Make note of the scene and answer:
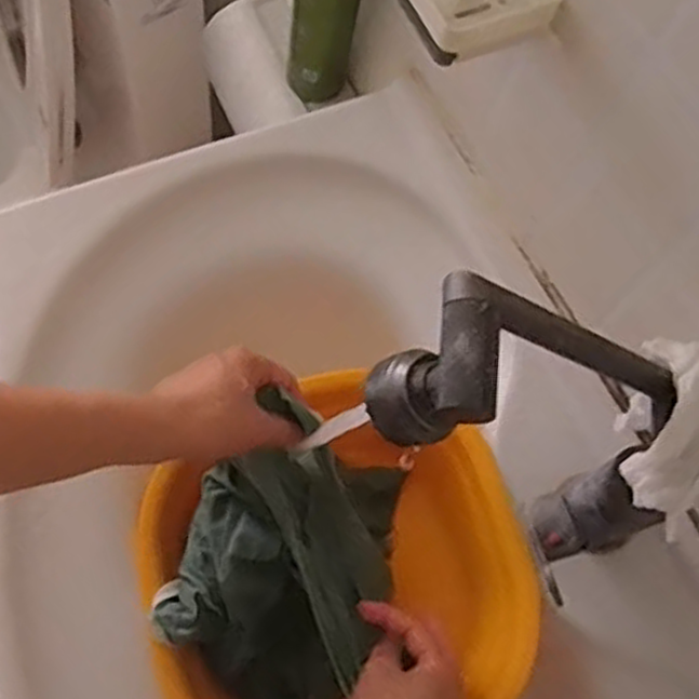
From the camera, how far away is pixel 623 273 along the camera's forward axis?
0.592 meters

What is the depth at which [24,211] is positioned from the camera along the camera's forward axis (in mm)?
672

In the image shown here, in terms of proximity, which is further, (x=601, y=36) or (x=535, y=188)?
(x=535, y=188)

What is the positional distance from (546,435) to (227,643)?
287 millimetres

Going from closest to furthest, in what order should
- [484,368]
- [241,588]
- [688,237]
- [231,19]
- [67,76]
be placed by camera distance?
[484,368] → [688,237] → [241,588] → [231,19] → [67,76]

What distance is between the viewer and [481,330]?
38.0cm

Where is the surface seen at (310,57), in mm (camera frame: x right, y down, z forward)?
(-39, -297, 819)

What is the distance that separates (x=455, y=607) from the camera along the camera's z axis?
2.137 ft

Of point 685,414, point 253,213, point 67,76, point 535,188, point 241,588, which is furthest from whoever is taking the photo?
point 67,76

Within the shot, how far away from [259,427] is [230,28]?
0.608m

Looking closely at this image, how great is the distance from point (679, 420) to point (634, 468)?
3.7 cm

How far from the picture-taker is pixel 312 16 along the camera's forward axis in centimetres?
77.1

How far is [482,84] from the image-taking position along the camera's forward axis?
66.1cm

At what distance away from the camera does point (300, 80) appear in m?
0.845

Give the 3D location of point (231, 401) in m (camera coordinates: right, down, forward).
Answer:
(-0.070, 0.031, 0.489)

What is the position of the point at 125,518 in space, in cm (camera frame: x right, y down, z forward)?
(-16.7, 12.6, 61.1)

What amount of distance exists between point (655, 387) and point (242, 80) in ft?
2.220

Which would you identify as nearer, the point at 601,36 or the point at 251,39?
the point at 601,36

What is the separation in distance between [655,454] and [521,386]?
206 mm

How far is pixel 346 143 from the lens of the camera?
0.750 m

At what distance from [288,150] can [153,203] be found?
0.133m

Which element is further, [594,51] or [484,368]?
[594,51]

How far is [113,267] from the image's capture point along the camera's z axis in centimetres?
67.1
